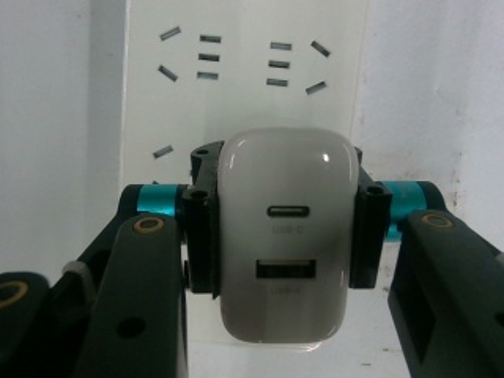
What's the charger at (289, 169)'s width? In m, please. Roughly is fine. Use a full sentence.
Edge to edge, the charger at (289, 169) spans 0.03 m.
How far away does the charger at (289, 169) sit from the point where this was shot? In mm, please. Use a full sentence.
The charger at (289, 169) sits 85 mm from the camera.
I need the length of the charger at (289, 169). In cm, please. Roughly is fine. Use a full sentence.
Measured end to end, the charger at (289, 169) is approximately 6 cm.
